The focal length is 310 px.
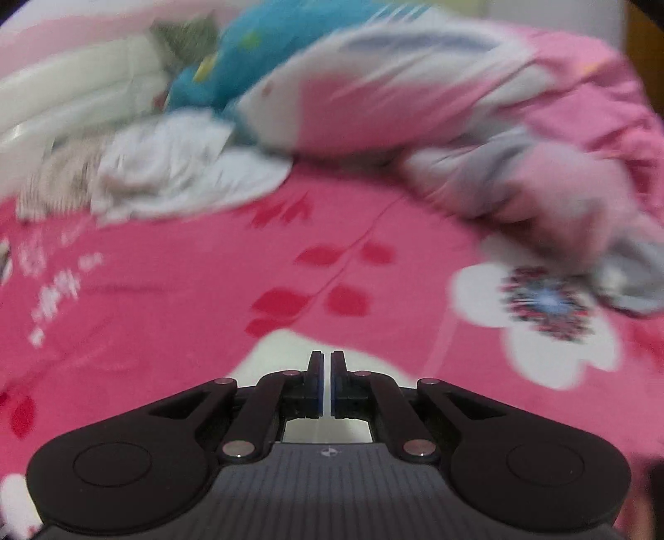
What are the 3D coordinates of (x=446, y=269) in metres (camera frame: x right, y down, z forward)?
(0.136, -0.019, 0.344)

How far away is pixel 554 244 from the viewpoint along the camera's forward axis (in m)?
0.352

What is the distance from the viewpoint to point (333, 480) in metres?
0.049

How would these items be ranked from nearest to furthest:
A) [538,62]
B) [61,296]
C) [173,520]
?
1. [173,520]
2. [61,296]
3. [538,62]

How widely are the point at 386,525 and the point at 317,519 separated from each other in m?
0.011

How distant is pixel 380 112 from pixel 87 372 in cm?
50.1

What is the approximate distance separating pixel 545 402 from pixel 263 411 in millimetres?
251

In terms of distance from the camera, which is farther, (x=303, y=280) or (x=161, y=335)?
(x=303, y=280)

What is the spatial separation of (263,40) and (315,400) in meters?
0.681

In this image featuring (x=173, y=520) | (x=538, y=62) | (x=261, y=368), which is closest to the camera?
(x=173, y=520)

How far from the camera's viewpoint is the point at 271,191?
1.561ft

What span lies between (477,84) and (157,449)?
518 mm

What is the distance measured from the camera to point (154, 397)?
206 mm

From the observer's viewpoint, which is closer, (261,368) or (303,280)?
(261,368)

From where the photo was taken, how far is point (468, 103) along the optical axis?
0.373 m

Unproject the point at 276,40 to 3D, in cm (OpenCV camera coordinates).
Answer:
(-10.8, -50.0, 48.2)

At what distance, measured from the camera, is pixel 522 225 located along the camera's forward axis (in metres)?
0.393

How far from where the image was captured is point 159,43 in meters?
0.739

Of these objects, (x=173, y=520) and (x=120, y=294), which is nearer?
(x=173, y=520)

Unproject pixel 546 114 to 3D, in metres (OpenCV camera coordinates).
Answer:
(0.370, -0.292, 0.372)

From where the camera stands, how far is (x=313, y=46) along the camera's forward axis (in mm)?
394

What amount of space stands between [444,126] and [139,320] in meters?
0.481

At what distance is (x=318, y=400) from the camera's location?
9.0 cm
